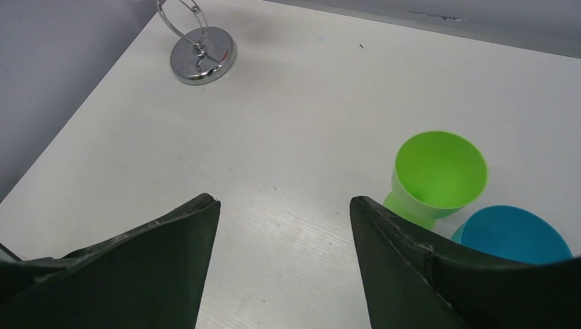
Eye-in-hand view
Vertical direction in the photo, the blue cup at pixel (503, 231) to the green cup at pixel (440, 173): up.
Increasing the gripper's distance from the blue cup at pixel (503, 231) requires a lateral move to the left.
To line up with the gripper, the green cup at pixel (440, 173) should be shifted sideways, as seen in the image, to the left.
